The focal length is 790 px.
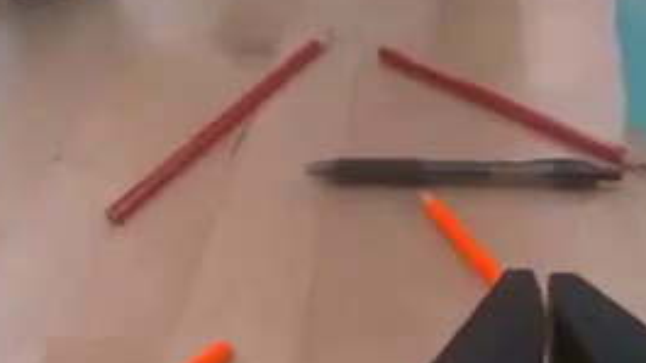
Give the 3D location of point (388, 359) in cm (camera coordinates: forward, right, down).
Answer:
(28.6, 2.4, 6.4)

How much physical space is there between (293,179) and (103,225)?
0.085 metres

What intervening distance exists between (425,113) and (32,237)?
19.0 centimetres

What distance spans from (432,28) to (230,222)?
19.0cm

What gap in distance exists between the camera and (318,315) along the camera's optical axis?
309 mm

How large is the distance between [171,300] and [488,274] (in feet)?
0.412

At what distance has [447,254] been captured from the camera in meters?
0.322

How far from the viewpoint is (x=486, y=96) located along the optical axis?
402 mm

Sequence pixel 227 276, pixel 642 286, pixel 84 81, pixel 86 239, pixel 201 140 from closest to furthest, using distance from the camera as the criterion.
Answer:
pixel 642 286
pixel 227 276
pixel 86 239
pixel 201 140
pixel 84 81

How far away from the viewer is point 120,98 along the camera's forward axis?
18.24 inches

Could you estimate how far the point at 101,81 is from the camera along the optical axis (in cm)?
48.2

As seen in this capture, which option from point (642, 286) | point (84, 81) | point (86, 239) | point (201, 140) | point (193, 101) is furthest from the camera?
point (84, 81)

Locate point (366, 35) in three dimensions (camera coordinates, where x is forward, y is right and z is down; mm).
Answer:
(481, 27, -88)

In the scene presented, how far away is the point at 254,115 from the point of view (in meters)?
0.429

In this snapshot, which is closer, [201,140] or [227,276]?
[227,276]

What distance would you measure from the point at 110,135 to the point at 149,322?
0.468ft

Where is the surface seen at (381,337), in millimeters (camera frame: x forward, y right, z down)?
(295, 22, 58)

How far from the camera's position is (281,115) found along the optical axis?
0.424 m

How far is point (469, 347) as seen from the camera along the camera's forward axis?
80 mm

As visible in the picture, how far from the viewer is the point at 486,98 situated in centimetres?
40.2

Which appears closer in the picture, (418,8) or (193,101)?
(193,101)

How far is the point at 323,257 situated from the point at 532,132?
4.87 inches
